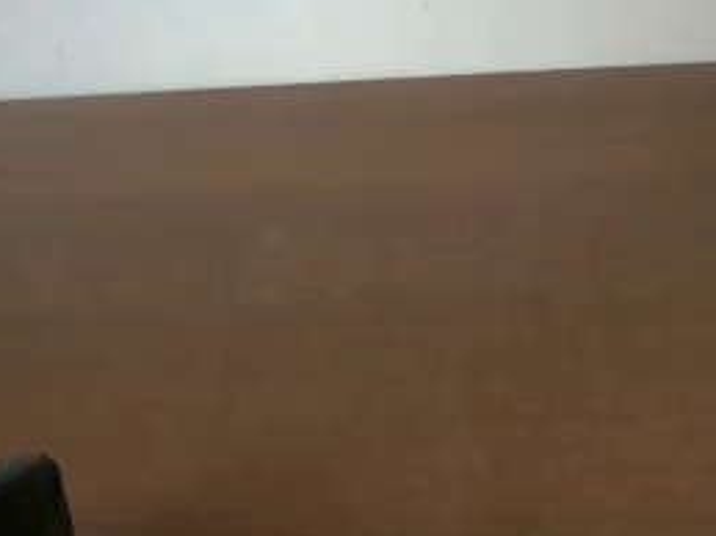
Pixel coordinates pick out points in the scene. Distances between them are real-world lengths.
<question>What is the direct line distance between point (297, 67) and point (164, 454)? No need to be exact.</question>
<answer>That's roughly 348 millimeters.</answer>
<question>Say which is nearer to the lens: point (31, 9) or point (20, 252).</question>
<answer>Going with point (20, 252).</answer>
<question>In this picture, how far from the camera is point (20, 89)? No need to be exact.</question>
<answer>690 millimeters from the camera.</answer>
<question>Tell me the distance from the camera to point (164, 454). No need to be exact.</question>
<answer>That's 363 millimeters.</answer>
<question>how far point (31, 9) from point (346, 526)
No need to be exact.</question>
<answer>Straight line: 481 millimeters.</answer>
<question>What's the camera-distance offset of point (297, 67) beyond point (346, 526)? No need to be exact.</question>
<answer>The gap is 321 millimeters.</answer>
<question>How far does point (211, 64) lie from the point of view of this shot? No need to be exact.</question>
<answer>I'd say 651 millimeters.</answer>
